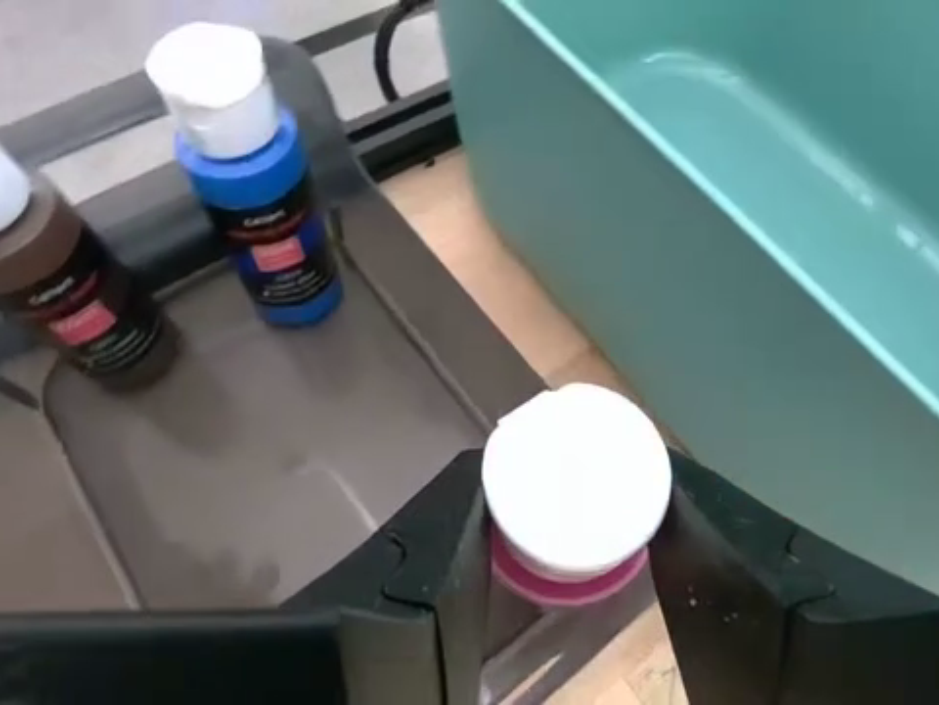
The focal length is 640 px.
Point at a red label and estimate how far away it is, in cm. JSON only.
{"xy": [77, 329], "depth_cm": 19.2}
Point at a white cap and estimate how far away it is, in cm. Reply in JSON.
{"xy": [204, 65], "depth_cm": 16.1}
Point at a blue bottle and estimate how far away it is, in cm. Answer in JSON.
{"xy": [237, 140], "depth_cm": 16.8}
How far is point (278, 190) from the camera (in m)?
0.183
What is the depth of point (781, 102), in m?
0.297
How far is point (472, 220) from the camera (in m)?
0.267
